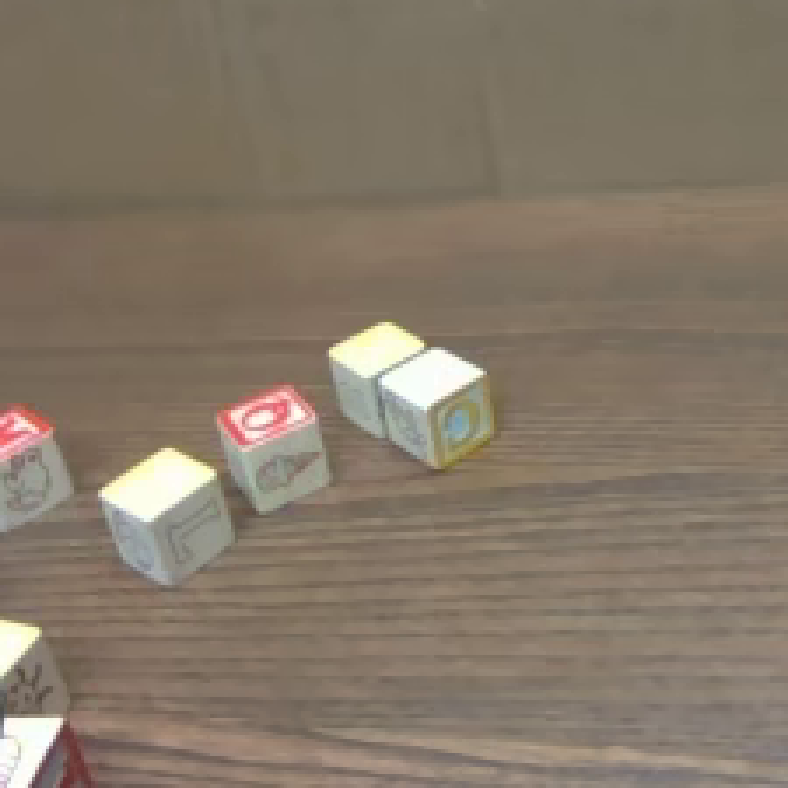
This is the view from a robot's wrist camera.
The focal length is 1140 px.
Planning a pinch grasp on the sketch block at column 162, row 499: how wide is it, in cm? Looks like 4.0 cm.
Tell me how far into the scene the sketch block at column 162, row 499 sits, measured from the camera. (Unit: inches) The depth is 15.0 in.
